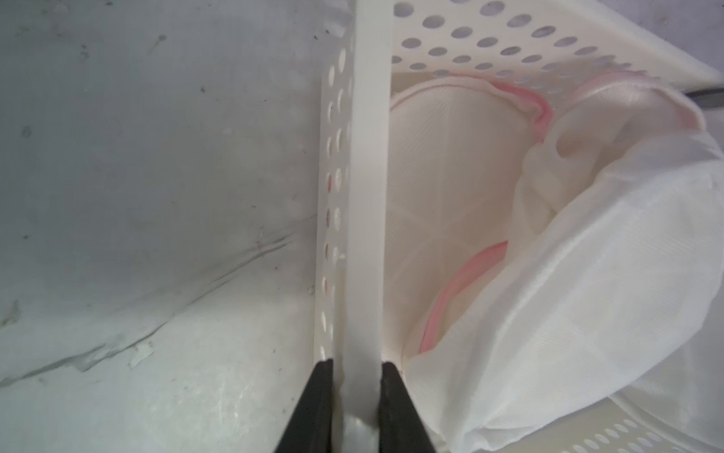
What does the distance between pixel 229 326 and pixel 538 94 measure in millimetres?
195

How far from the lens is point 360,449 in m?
0.074

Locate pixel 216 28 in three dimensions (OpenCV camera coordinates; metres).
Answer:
(-0.066, -0.084, 0.127)

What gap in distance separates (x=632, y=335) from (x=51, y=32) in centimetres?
26.3

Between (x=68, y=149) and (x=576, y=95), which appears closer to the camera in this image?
(x=68, y=149)

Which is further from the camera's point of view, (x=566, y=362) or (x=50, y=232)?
(x=566, y=362)

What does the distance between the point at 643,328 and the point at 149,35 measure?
9.55 inches

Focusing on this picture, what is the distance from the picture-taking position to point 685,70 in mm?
134

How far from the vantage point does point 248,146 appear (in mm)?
136

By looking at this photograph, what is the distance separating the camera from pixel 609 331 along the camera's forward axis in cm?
12.8

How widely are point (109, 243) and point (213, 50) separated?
3.50 inches

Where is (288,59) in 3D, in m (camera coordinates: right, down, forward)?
(-0.037, -0.078, 0.141)

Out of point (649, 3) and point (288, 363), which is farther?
point (649, 3)

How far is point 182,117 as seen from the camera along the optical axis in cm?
12.4

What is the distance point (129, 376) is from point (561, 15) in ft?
0.713

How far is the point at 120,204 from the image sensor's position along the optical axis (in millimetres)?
118

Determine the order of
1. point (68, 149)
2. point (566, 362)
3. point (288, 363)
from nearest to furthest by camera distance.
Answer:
point (68, 149), point (566, 362), point (288, 363)

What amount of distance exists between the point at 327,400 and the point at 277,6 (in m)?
0.158

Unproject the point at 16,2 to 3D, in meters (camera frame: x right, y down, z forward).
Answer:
(-0.125, -0.076, 0.100)

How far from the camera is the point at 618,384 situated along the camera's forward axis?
0.143 m

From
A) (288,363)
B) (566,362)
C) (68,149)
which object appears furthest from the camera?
(288,363)

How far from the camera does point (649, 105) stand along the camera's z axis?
0.468ft

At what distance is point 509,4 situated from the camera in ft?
0.324
